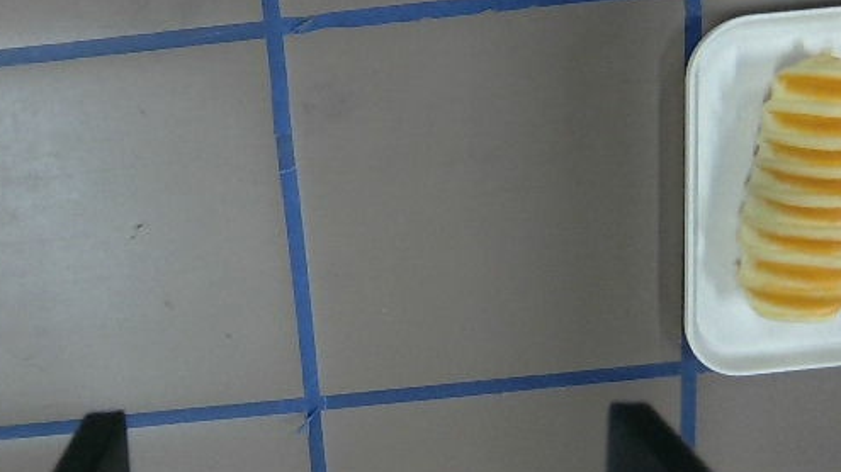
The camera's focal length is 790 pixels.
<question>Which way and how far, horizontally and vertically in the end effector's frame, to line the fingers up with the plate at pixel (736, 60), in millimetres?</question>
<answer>Right by 233 millimeters, then up by 71 millimeters</answer>
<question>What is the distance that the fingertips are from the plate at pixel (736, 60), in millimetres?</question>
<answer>Approximately 386 millimeters</answer>
